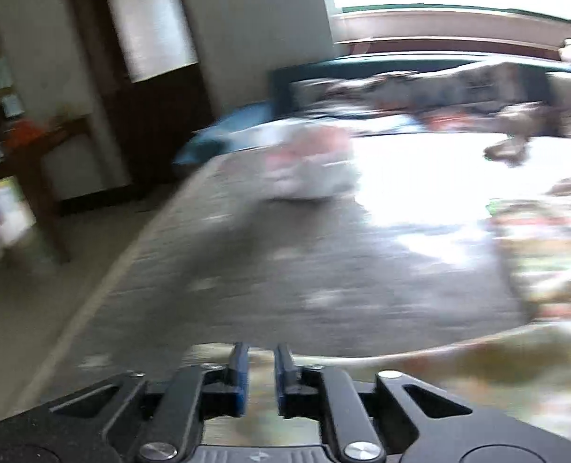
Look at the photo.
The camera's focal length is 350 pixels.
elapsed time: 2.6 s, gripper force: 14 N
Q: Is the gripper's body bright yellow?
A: No, it's black.
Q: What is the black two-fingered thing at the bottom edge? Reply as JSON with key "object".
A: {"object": "gripper"}
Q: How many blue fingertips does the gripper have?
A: Two
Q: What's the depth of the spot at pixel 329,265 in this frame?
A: 0.28 m
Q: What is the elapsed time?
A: 2.6 s
